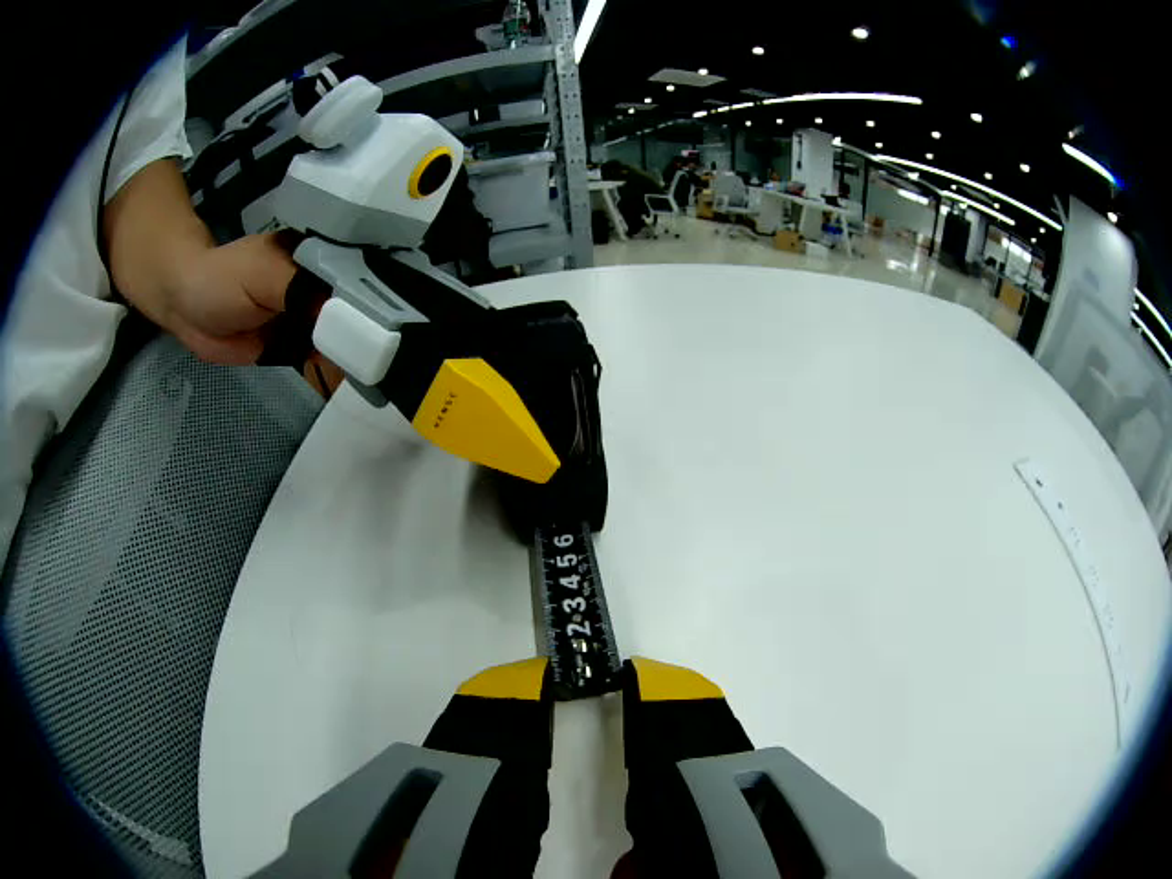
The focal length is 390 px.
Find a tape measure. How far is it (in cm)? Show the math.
Pixel: (568, 585)
Edge pixels: (541, 618), (606, 603)
Apparent size = √((606 - 541)² + (618 - 603)²) = 67 px
Real size ≈ 2.2 cm
Depth = focal length × real size / apparent size = 390 × 2.2 / 67 = 12.8 cm
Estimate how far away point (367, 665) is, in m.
0.125
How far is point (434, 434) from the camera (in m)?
0.114
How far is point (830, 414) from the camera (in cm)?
22.2
